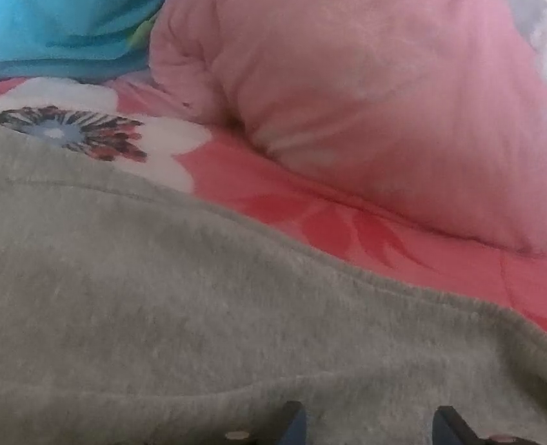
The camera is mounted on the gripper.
the surface at [77, 141] range from camera (cm) ... 32
the surface at [91, 409] z-depth (cm) ... 12
distance from the surface at [257, 272] to the surface at [148, 273] (cm) ... 4
the surface at [91, 409] → the surface at [77, 141] length (cm) ... 25
